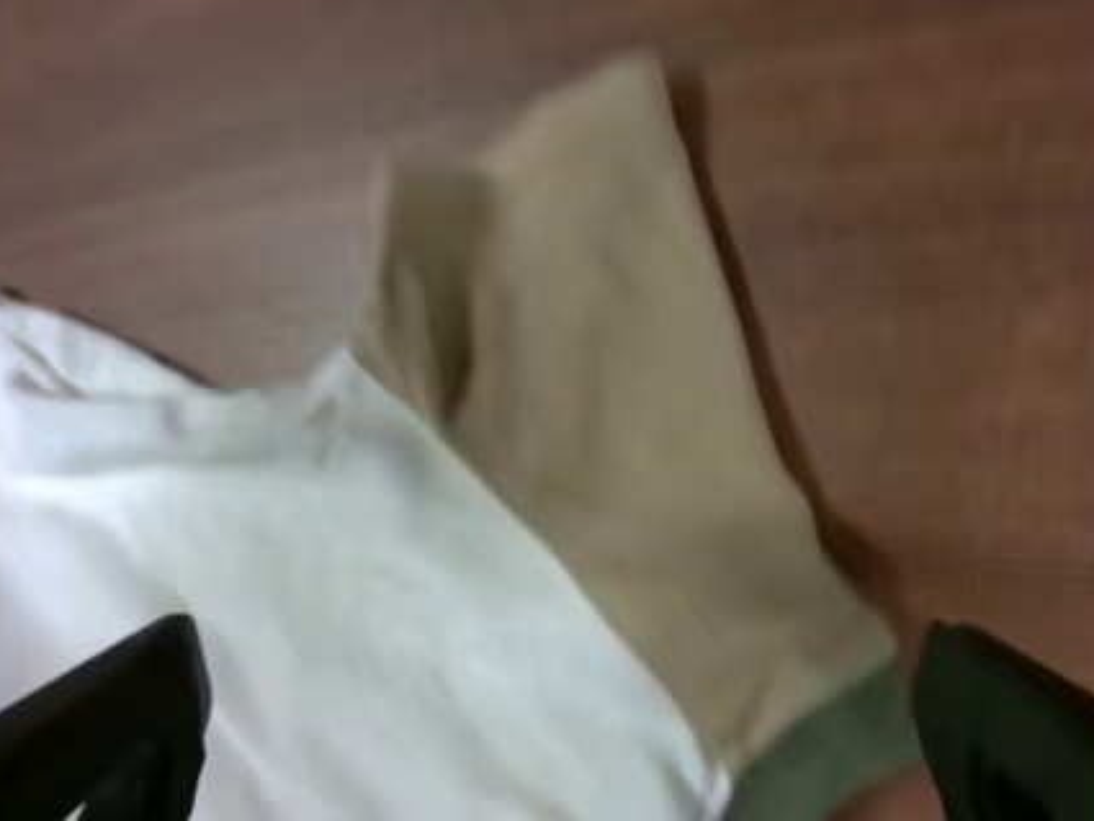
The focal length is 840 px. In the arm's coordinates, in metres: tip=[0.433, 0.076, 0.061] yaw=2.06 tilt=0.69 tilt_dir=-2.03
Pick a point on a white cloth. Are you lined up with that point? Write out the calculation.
White cloth: at (70, 498)
Where the gripper would land if lowered straight down: (744, 578)
Gap right in the picture ≈ -0.212 m
Gap up in the picture ≈ 0.009 m
Picture right, in the arm's axes = (cos(yaw), sin(yaw)) = (cos(2.06), sin(2.06)) = (-0.470, 0.883)
Picture up, in the arm's axes = (-sin(yaw), cos(yaw)) = (-0.883, -0.470)
Move = gap right × picture right + gap up × picture up = -0.212 × (-0.470, 0.883) + 0.009 × (-0.883, -0.470) = (0.092, -0.191) m
Target = tip + move = (0.433, 0.076) + (0.092, -0.191) = (0.525, -0.115) m
Distance to move = √(0.092² + (-0.191)²) = 0.212 m
Lined up (within 0.02 m)? 0.212 ≥ 0.02, so no
